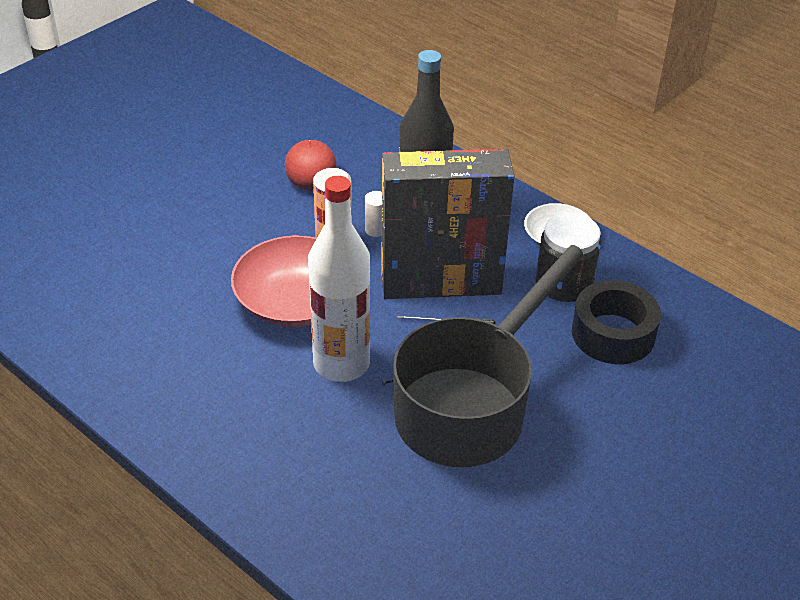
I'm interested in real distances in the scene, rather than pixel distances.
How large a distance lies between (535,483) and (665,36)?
175.8 centimetres

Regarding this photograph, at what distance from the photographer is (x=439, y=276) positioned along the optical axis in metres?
1.67

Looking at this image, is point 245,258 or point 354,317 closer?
point 354,317

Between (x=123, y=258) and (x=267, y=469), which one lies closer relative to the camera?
(x=267, y=469)

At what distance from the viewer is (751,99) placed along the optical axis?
312.8 cm

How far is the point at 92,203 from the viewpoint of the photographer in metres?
1.83

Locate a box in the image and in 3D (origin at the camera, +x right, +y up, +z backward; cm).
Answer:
(445, 222), at (6.1, 10.4, -159.8)

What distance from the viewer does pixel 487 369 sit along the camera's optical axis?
1575mm

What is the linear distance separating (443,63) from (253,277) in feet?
5.51

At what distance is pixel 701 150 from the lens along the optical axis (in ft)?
9.72

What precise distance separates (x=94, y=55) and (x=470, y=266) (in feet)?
2.90

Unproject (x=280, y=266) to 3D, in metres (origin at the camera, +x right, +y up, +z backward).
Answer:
(-0.171, 0.048, -1.716)

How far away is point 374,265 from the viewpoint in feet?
5.71

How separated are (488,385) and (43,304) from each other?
631mm

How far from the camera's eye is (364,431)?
151.4 cm

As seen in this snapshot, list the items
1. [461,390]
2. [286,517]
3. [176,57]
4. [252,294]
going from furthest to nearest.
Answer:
1. [176,57]
2. [252,294]
3. [461,390]
4. [286,517]

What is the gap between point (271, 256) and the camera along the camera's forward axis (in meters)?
1.71

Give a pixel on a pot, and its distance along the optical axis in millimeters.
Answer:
(468, 381), 1574 millimeters

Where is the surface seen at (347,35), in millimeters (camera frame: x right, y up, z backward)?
(-146, 734, -3318)
